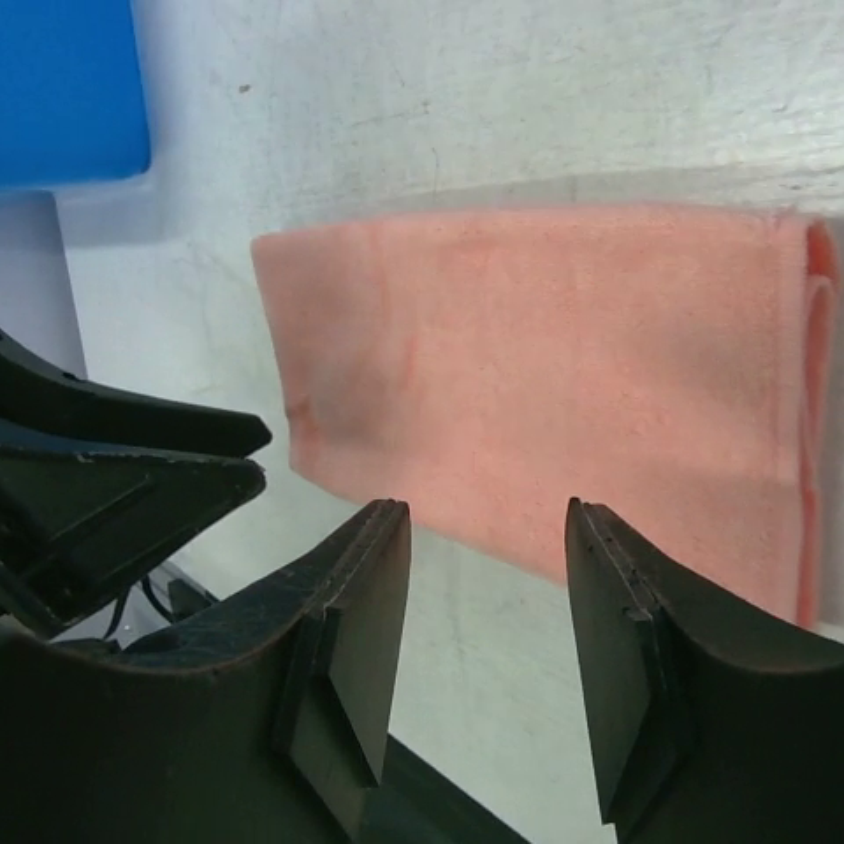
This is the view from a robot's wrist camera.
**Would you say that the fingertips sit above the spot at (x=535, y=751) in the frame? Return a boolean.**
True.

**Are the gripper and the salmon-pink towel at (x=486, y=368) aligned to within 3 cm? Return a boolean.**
false

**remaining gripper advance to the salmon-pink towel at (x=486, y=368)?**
8.7 cm.

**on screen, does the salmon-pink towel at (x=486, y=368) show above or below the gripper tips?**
Above.

